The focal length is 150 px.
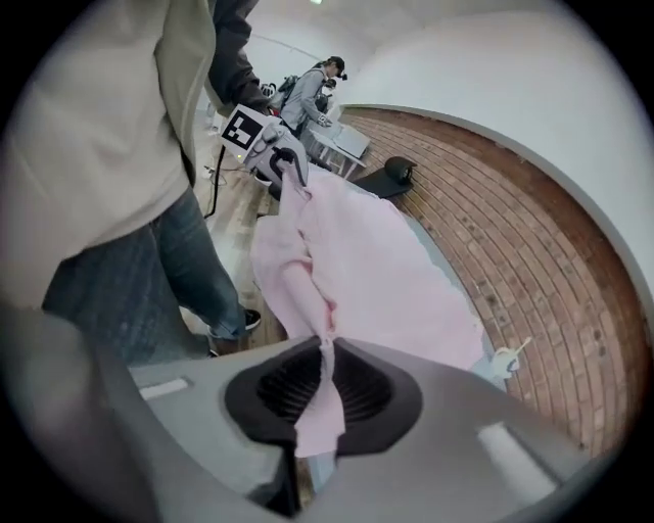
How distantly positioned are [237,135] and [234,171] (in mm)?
2030

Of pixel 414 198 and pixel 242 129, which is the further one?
pixel 414 198

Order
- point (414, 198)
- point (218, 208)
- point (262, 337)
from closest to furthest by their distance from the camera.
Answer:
point (262, 337)
point (414, 198)
point (218, 208)

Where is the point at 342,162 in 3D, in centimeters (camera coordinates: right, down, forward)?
(15.6, -105.1, 150.0)

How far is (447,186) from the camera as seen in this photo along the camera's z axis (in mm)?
740

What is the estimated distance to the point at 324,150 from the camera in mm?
1334

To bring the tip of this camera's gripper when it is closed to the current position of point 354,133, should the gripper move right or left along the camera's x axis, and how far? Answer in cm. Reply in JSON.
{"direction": "right", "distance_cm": 27.6}

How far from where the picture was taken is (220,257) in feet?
3.100

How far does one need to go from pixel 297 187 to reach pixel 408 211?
92.6 centimetres

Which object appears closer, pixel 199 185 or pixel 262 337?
pixel 262 337

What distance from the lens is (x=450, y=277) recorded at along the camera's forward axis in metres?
0.584

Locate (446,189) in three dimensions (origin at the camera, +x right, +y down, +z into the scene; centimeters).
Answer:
(70.5, -42.5, 74.5)

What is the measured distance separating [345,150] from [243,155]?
5.361ft

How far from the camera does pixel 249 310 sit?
79.3 centimetres

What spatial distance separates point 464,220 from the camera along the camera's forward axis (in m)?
0.642

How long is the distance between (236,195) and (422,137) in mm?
1781

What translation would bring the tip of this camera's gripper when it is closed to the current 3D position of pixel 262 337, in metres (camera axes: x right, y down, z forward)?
(-0.362, 0.379, 0.663)

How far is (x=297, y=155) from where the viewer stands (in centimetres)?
27.0

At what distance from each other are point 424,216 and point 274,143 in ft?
3.093

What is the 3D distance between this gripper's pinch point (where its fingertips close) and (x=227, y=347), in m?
0.857

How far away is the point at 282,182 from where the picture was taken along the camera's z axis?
0.302 meters

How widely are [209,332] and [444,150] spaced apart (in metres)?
1.774

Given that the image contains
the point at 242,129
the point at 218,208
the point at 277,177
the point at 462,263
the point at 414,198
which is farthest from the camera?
the point at 218,208

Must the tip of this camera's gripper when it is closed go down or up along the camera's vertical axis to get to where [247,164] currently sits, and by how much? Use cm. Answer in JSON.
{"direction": "up", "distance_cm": 23.8}

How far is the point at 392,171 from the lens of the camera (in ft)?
3.046

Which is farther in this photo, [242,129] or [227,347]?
[227,347]

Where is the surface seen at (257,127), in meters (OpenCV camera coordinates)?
(-0.117, -0.219, 0.194)
